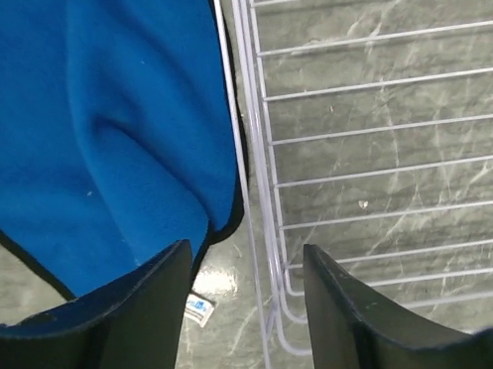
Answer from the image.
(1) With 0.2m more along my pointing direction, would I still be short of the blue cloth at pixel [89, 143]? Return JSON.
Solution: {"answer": false}
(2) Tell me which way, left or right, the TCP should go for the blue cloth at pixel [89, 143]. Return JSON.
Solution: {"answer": "left"}
